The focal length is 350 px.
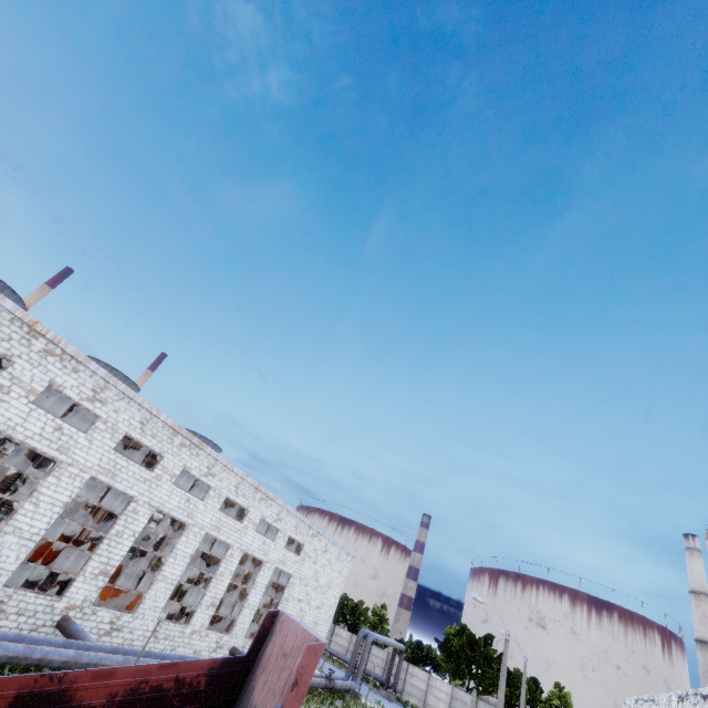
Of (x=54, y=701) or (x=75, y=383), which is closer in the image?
(x=54, y=701)

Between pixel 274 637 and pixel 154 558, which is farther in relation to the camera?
pixel 154 558

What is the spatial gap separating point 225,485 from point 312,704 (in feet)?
58.6

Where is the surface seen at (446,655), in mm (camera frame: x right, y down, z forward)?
(11913, 38879, 45656)

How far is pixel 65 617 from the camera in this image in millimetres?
17281

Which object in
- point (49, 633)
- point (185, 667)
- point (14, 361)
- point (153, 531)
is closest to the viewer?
point (185, 667)

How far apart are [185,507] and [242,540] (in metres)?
6.43

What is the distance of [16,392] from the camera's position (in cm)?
1566

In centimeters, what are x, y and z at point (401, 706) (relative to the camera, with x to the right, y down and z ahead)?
(542, 4059, 4078)

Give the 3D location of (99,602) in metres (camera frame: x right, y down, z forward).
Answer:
(-15.32, 14.92, 21.27)

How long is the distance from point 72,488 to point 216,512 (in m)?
9.54

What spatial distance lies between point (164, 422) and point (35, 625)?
10.4 m

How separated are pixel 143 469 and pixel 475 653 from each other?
4809 centimetres

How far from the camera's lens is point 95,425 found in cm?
1833

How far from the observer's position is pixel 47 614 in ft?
55.2

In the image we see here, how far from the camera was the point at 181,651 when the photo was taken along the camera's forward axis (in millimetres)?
22859

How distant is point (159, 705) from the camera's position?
817cm

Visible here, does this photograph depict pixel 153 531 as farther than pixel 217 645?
Yes

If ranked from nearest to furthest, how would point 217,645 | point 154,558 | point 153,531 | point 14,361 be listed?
point 14,361, point 217,645, point 154,558, point 153,531

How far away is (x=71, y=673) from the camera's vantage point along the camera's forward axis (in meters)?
7.70

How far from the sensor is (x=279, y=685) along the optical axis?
25.8ft

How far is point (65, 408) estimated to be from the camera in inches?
1220

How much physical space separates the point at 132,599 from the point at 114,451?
1136 cm
